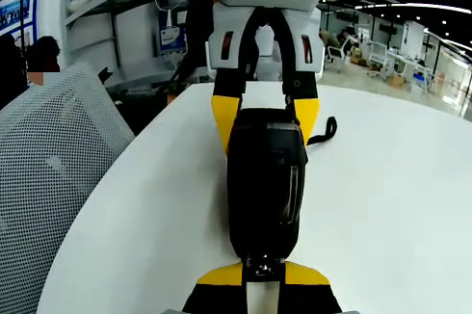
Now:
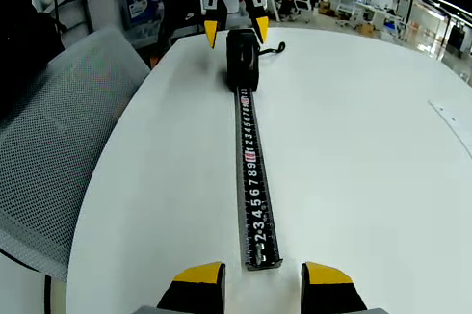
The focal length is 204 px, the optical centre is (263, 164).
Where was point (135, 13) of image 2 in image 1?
[166, 40]
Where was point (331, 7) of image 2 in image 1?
[363, 56]
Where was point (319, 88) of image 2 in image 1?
[396, 242]
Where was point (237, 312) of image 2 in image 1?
out of view
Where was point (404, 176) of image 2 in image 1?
out of view
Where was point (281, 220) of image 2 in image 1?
out of view
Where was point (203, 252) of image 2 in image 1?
out of view
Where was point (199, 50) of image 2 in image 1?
[207, 113]
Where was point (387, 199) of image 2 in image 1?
out of view
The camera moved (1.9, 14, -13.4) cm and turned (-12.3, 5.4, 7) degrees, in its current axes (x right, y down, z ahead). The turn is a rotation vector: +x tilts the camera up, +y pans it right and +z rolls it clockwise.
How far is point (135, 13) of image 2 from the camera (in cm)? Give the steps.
Match in image 1: (166, 40)
Lens distortion: too large to triangulate
Depth by eye ≈ 151.4 cm
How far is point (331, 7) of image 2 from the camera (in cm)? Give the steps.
Match in image 1: (363, 56)
Lens distortion: too large to triangulate
Depth by eye ≈ 327.0 cm
